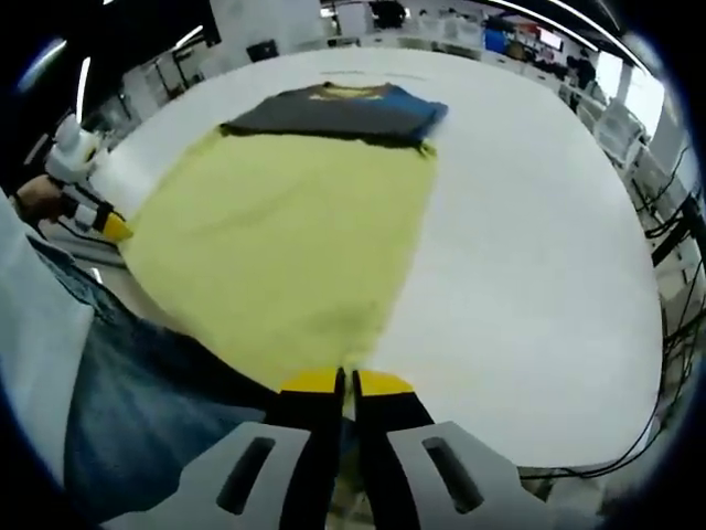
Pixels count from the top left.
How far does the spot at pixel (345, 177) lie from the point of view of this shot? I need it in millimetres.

That's 198 millimetres.

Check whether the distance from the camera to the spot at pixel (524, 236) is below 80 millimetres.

no

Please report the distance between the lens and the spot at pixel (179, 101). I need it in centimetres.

Its depth is about 90.4 centimetres.

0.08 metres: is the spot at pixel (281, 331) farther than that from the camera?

yes

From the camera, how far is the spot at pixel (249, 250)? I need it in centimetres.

The depth is 16.9 centimetres.

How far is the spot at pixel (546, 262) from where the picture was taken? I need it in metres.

Depth: 0.134 metres.

